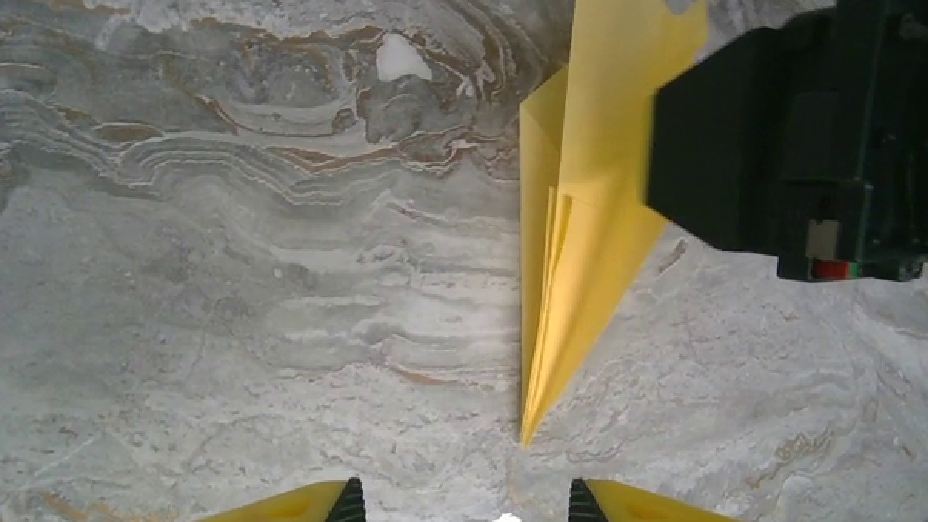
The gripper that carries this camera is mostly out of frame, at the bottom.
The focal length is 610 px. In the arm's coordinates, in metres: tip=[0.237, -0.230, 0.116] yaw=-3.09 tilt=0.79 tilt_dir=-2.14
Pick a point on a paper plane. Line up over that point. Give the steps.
Paper plane: pixel (590, 208)
Going straight down, the gripper lands at: (293, 452)
Gap right in the picture ≈ 0.107 m
Gap up in the picture ≈ 0.088 m
Picture right, in the arm's axes = (cos(yaw), sin(yaw)) = (cos(-3.09), sin(-3.09)) = (-0.999, -0.052)
Picture up, in the arm's axes = (-sin(yaw), cos(yaw)) = (0.052, -0.999)
Move = gap right × picture right + gap up × picture up = 0.107 × (-0.999, -0.052) + 0.088 × (0.052, -0.999) = (-0.102, -0.093) m
Target = tip + move = (0.237, -0.230) + (-0.102, -0.093) = (0.135, -0.323) m
Distance to move = √((-0.102)² + (-0.093)²) = 0.138 m
Lined up before moving (within 0.02 m)? 0.138 ≥ 0.02, so no
